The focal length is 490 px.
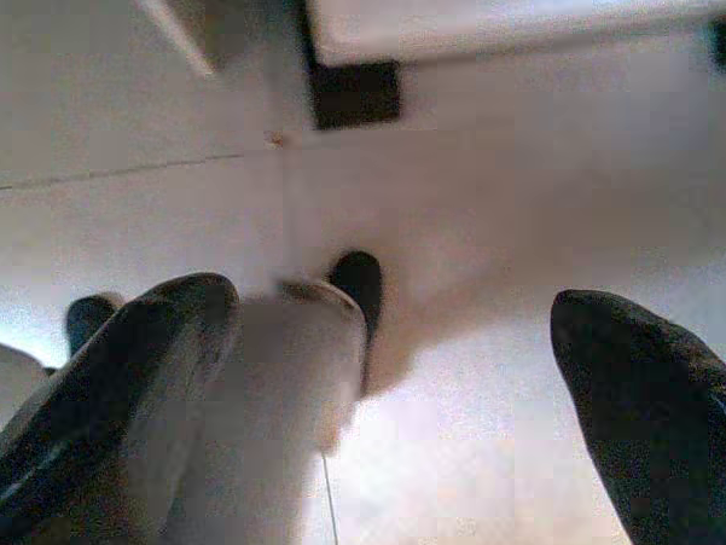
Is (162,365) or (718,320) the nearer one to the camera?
(162,365)

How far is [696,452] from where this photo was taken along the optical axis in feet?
0.206

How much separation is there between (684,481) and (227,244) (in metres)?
0.586

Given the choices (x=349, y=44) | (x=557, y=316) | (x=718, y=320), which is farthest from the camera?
(x=718, y=320)

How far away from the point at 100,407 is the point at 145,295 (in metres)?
0.023

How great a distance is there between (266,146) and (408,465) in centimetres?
44.3

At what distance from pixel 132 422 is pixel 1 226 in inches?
27.39

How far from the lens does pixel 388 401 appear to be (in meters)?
0.630

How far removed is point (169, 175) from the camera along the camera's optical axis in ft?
1.967

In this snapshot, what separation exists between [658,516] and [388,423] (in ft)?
1.920

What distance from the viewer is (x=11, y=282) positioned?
2.016ft

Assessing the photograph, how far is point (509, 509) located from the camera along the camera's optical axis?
642 millimetres

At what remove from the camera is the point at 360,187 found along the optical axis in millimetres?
593

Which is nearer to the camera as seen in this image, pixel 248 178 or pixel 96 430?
pixel 96 430

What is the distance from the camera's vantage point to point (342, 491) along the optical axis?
642mm

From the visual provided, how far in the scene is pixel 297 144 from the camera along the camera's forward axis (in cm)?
58.8

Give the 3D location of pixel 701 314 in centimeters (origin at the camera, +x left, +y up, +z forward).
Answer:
(-43.1, -5.4, 62.3)

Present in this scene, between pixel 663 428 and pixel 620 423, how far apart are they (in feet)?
0.033

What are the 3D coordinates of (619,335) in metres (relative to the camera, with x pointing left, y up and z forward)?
(-0.041, -0.010, 0.079)

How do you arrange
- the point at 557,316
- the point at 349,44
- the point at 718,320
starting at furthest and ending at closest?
the point at 718,320, the point at 349,44, the point at 557,316

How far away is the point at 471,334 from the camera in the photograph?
0.618 m

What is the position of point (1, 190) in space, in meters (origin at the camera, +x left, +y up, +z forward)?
(0.452, 0.103, 0.604)

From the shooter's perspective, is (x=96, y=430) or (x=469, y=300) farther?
(x=469, y=300)
